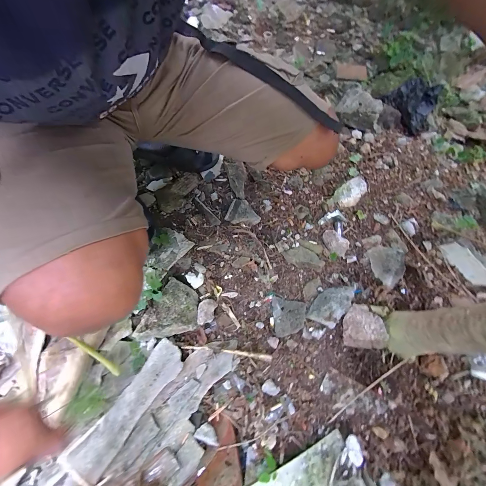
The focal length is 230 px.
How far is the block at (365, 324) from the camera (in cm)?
53.3
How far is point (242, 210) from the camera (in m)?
0.620
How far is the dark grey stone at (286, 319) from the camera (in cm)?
56.0
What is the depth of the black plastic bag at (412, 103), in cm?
75.2
